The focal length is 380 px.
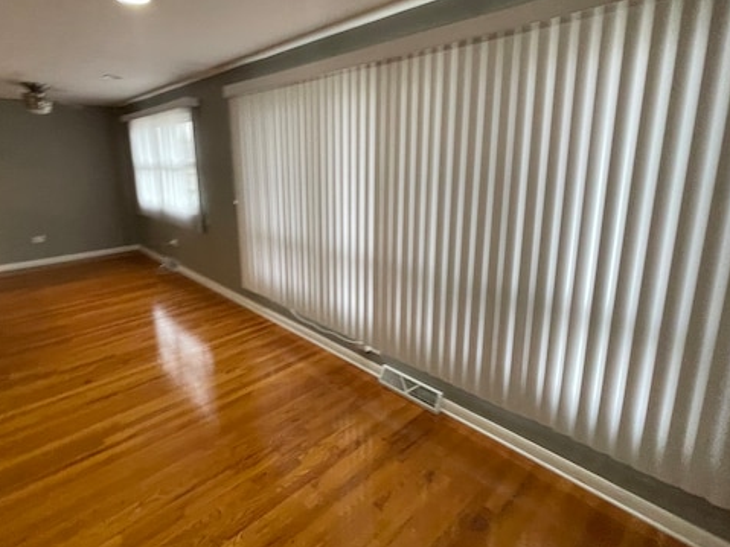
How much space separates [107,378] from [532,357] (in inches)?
102

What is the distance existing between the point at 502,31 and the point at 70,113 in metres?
5.92

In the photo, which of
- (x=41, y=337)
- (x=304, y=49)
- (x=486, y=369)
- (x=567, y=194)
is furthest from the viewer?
(x=41, y=337)

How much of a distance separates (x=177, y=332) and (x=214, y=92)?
221 centimetres

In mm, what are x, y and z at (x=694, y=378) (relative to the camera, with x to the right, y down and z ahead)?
(1122, 350, 1465)

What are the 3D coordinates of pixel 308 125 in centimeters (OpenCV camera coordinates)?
(-40, -103, 252)

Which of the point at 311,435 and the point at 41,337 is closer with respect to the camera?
the point at 311,435

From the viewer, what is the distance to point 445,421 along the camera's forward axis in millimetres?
2261

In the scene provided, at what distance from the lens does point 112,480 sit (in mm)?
1734

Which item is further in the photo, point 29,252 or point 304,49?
point 29,252

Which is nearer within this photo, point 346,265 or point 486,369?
point 486,369

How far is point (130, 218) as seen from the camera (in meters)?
5.73

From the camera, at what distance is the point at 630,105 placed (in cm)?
139

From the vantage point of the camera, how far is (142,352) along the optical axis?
9.27ft

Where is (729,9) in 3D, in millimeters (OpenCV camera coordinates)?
(1080, -795, 1173)

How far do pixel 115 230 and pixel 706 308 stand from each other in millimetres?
6668

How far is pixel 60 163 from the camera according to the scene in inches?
192

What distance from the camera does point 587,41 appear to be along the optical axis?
1421 mm

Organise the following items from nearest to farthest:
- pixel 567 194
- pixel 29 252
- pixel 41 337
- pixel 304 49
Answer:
pixel 567 194 → pixel 304 49 → pixel 41 337 → pixel 29 252

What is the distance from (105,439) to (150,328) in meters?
1.44

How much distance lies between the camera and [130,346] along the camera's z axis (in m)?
2.91

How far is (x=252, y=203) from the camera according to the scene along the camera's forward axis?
3244 millimetres

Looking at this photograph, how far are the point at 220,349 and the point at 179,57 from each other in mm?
2310
